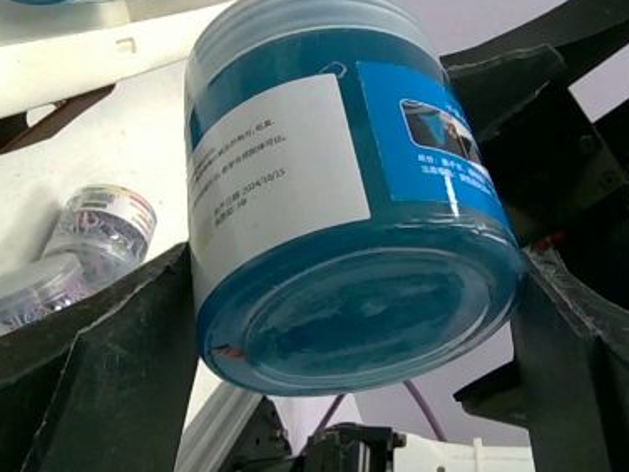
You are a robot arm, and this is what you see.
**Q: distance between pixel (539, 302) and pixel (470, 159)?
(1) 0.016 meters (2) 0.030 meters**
2

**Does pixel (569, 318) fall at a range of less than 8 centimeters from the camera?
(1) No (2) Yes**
1

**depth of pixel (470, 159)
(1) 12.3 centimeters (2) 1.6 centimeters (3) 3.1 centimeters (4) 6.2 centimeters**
1

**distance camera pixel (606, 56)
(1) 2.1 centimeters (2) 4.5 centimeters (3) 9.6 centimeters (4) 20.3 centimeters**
4

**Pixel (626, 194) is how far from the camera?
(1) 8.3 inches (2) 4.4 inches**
1

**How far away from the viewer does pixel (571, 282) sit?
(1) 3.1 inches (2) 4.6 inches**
2

